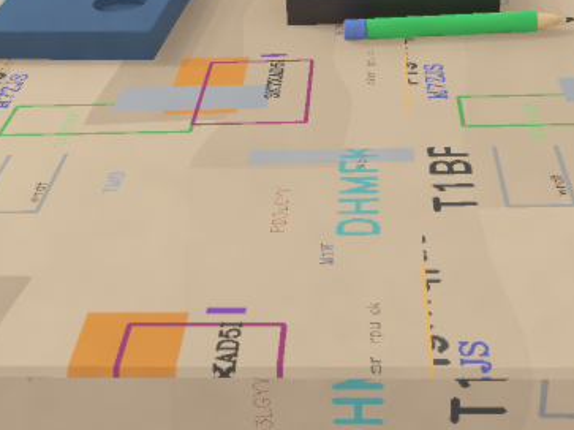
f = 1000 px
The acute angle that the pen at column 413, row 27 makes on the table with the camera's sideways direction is 1°.
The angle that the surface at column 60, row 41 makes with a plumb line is 0°.
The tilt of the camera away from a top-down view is 57°.
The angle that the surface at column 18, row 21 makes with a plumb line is 90°.
